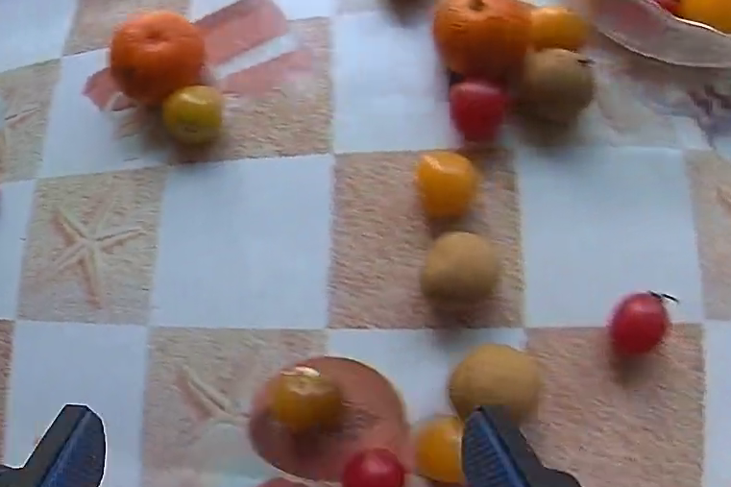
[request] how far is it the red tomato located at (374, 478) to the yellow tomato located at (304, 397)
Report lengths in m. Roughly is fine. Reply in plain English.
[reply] Measured point to point, the red tomato located at (374, 478) and the yellow tomato located at (304, 397) are 0.03 metres apart.
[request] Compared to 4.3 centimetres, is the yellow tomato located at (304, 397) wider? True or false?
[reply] False
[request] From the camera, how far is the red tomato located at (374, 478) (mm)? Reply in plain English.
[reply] The red tomato located at (374, 478) has a depth from the camera of 165 millimetres.
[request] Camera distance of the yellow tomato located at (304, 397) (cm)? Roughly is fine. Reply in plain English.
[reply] From the viewpoint of this photo, the yellow tomato located at (304, 397) is 17 centimetres away.
